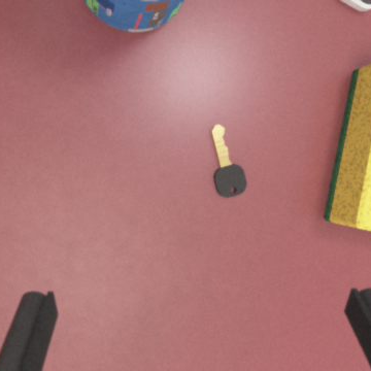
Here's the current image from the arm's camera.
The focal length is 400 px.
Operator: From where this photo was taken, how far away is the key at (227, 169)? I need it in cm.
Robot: The z-distance from the camera to the key at (227, 169) is 25.5 centimeters.
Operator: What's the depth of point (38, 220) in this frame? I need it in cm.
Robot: The camera sees point (38, 220) at a depth of 23.1 centimeters.
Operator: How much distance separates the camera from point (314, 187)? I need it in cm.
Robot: Point (314, 187) sits 27.4 centimeters from the camera.
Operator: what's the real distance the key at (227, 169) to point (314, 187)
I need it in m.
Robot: Measured in 3D, the distance from the key at (227, 169) to point (314, 187) is 0.064 meters.
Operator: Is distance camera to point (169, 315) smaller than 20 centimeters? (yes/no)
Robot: no
